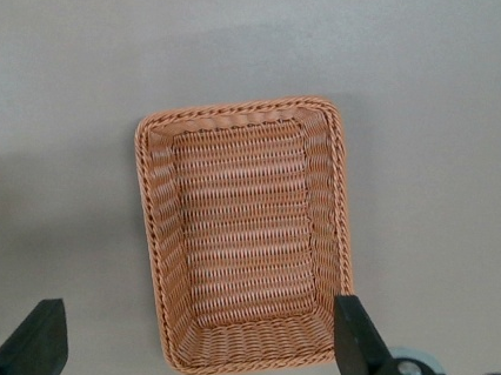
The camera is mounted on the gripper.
How wide must the gripper open to fit around the basket near (246, 233)?
Answer:
243 mm.
